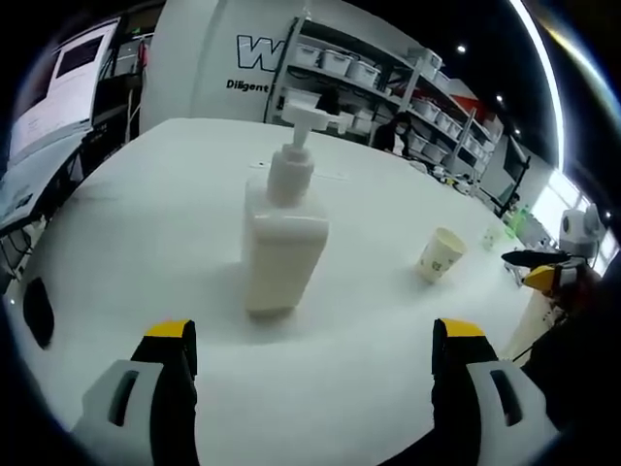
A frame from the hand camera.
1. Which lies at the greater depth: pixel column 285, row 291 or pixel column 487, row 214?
pixel column 487, row 214
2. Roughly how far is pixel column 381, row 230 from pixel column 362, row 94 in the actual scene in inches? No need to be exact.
119 in
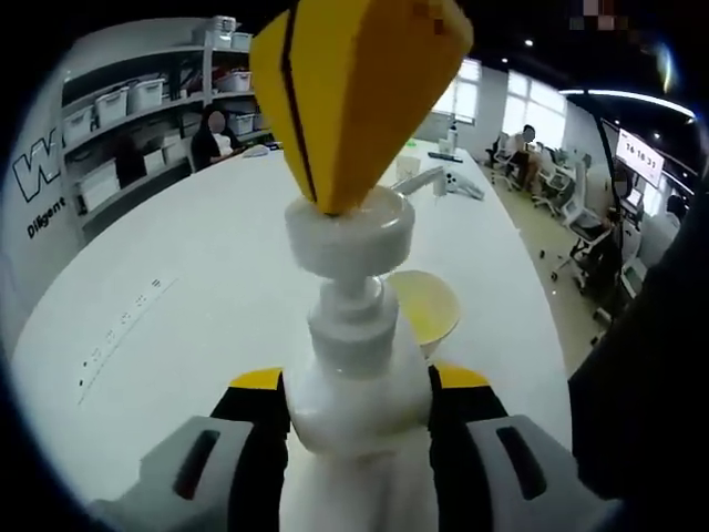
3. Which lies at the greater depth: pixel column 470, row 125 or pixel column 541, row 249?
pixel column 470, row 125
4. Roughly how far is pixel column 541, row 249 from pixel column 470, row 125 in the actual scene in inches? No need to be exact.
135 in
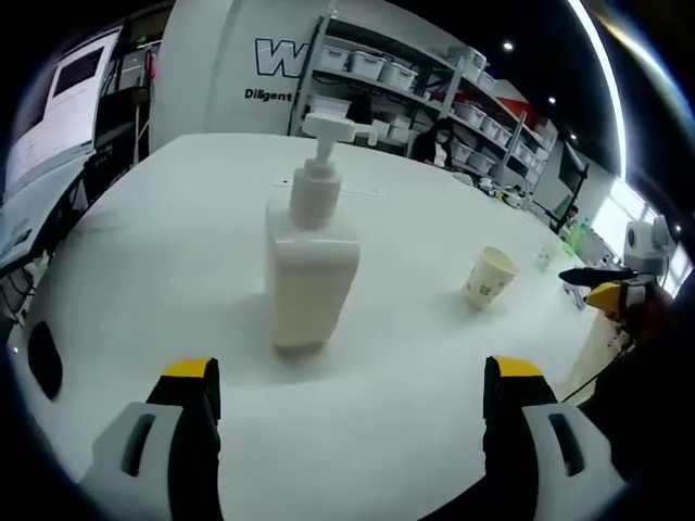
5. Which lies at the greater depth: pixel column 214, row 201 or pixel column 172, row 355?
pixel column 214, row 201
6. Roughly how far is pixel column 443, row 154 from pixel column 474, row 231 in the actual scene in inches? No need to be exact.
80 in
